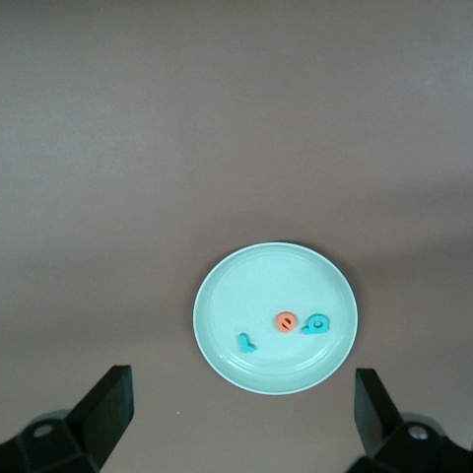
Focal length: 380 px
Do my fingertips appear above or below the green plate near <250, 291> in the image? below
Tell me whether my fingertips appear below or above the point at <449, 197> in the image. below
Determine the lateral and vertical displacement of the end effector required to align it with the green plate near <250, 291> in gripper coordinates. 0.013 m to the left, then 0.041 m down
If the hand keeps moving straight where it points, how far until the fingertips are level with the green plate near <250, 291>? 0.304 m
